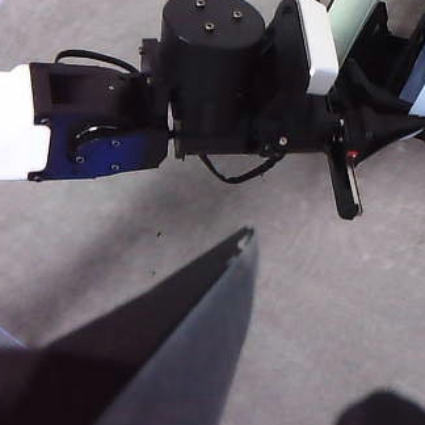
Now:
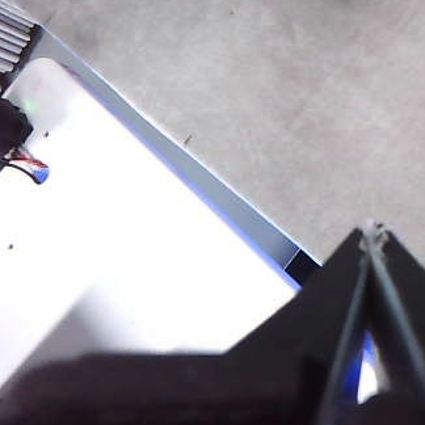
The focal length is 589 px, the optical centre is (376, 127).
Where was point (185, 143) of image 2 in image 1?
hidden
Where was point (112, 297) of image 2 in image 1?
out of view
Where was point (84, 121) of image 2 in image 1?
hidden
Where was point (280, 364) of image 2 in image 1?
on the gripper
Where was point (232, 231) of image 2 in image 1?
out of view
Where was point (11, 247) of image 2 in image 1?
out of view
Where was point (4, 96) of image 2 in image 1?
out of view
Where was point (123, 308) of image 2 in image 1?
out of view
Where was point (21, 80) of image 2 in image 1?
out of view
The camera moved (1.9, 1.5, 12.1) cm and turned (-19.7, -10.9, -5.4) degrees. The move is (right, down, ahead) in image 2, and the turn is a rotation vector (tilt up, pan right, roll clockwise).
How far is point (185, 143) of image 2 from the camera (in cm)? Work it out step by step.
Match in image 1: hidden, so can't triangulate
Estimated depth ~ 49.8 cm
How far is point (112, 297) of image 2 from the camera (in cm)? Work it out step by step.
Match in image 1: out of view, so can't triangulate
Estimated depth ~ 47.8 cm
